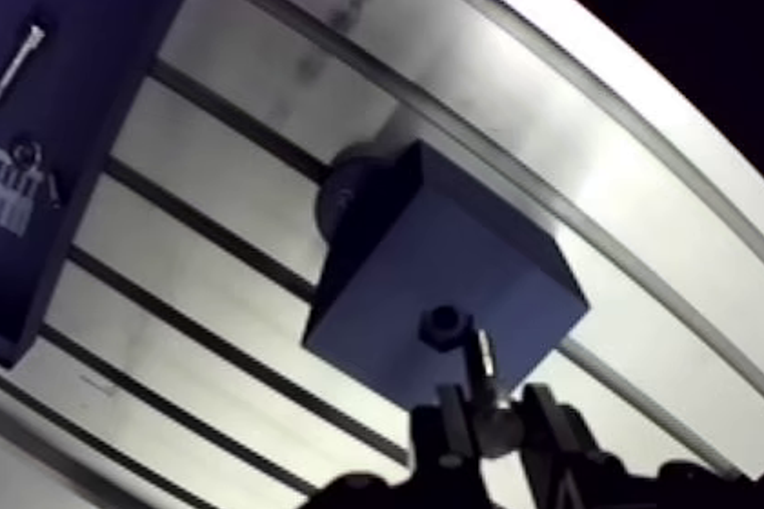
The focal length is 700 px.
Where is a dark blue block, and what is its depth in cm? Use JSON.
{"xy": [435, 244], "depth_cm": 22.9}
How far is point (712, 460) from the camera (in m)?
0.360
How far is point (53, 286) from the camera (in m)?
0.311
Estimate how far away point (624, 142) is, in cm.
27.5
